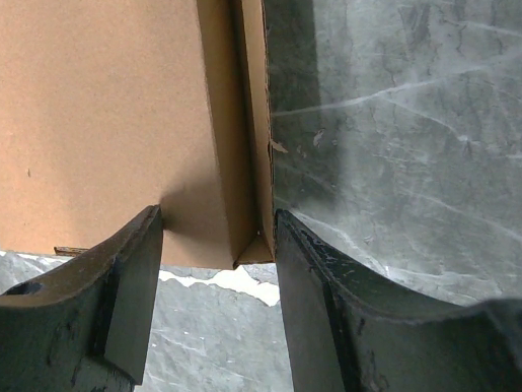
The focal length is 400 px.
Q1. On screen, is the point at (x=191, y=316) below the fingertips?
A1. Yes.

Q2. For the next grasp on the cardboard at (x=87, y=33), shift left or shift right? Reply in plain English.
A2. Left, judging by the image.

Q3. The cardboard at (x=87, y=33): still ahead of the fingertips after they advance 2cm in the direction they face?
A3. yes

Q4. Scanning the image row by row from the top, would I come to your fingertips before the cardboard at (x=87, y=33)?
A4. No.

